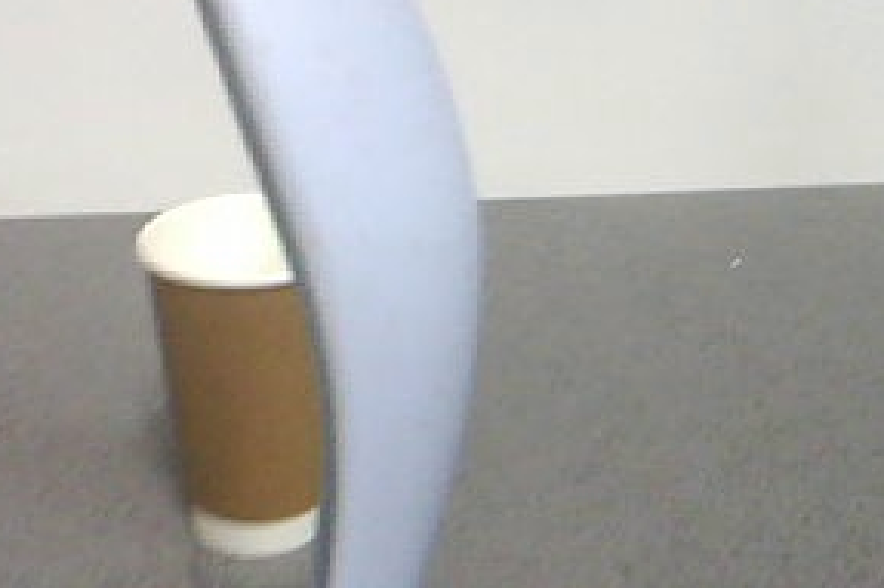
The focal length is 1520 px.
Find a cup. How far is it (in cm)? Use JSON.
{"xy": [235, 330], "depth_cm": 56.0}
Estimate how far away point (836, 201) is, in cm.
96.2
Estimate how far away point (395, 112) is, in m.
0.101
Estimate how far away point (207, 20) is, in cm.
9.9
